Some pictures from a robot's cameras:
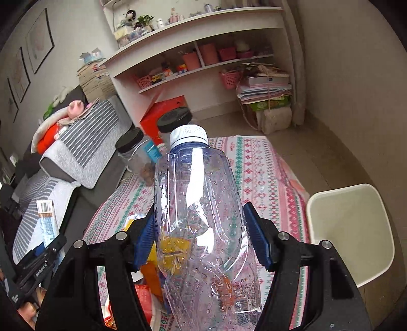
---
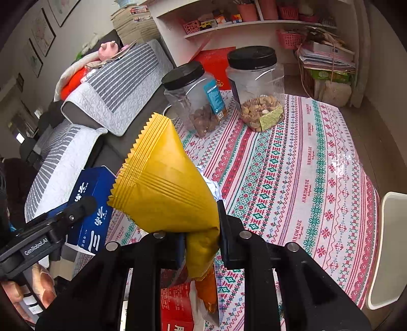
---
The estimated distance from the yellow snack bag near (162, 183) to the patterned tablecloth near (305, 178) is 25.1 cm.
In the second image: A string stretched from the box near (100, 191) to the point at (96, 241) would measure 5.9 cm.
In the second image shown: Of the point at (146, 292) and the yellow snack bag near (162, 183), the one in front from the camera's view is the point at (146, 292).
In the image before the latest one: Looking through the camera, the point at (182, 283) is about 7.1 cm away.
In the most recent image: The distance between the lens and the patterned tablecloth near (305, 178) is 22.9 cm.
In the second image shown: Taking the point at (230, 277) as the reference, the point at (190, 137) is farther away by 21.1 cm.
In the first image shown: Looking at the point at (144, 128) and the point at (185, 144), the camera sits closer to the point at (185, 144).
